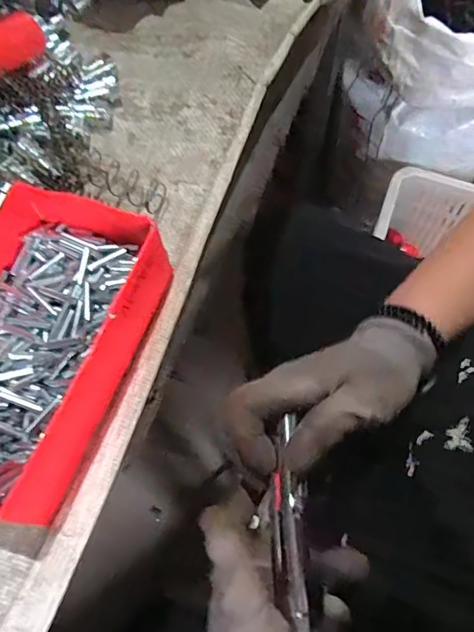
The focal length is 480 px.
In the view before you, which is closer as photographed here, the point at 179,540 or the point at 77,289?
the point at 77,289

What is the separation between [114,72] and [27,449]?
0.335 metres

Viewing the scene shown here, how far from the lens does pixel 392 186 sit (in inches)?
31.81

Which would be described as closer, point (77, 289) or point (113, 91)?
point (77, 289)

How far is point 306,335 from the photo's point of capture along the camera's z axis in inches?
21.34

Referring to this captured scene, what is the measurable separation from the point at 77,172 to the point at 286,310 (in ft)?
0.849

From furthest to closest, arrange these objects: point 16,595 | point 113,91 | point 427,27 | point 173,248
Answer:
point 427,27 > point 113,91 > point 173,248 > point 16,595

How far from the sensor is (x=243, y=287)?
53.5 cm

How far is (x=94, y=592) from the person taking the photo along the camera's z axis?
0.687 metres

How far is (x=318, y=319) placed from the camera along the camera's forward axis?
21.17 inches

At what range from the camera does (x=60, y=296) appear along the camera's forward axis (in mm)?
325

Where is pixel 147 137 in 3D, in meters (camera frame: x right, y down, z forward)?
(-0.075, -0.150, 0.414)

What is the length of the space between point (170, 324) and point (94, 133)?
192 millimetres

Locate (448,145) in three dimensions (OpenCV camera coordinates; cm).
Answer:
(35.3, -28.4, 79.6)

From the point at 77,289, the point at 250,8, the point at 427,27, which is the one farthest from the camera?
the point at 427,27

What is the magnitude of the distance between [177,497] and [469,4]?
1054 mm

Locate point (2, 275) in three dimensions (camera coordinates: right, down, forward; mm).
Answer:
(-157, -26, 332)

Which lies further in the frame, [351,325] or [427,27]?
[427,27]

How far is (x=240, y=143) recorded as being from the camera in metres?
0.387

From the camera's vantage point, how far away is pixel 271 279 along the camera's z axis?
0.534 m

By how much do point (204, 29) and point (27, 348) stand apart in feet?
1.094

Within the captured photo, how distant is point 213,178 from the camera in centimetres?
38.3

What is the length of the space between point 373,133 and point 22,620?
0.808m
